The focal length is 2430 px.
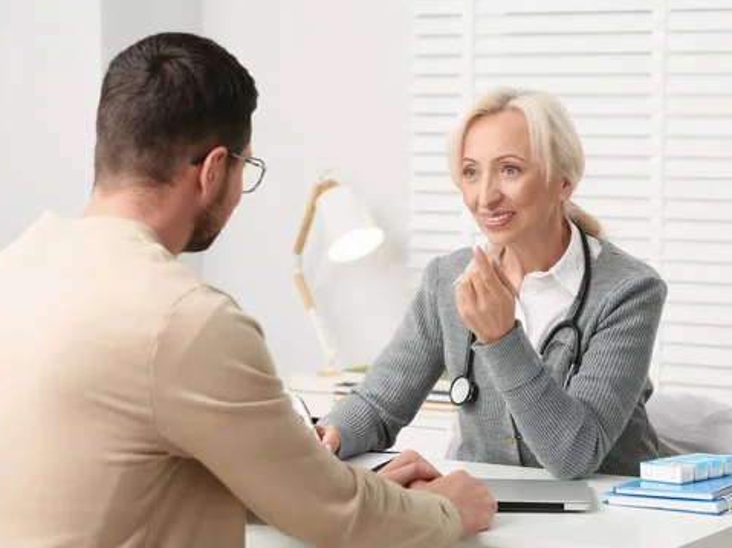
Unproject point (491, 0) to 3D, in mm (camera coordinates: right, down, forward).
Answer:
(358, -782, 6933)

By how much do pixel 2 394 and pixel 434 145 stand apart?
4.19 meters

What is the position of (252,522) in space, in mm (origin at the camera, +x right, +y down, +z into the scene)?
(-167, 369, 3591)

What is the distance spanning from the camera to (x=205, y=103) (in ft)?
10.4

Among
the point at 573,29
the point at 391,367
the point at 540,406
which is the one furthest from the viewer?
the point at 573,29

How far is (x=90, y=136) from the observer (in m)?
7.17

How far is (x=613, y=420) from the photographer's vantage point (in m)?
4.09

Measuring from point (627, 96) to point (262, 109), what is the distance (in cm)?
133

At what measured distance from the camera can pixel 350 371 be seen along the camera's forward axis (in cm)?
682

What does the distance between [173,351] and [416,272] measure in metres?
4.30

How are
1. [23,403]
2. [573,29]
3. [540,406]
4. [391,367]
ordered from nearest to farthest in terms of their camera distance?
[23,403], [540,406], [391,367], [573,29]

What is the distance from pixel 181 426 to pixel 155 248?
26 cm

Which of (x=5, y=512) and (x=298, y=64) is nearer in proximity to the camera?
(x=5, y=512)

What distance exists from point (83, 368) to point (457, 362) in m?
1.74

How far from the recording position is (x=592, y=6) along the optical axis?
673cm

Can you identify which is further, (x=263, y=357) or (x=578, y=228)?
(x=578, y=228)

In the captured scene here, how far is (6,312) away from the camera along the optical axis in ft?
9.94

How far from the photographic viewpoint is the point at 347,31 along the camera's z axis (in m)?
7.29

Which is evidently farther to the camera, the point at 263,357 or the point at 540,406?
the point at 540,406

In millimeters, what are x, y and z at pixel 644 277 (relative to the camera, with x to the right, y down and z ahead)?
(501, 6, 4364)

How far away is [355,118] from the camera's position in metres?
7.29

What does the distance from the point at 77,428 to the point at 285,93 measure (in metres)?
4.58

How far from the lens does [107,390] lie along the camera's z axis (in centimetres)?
290
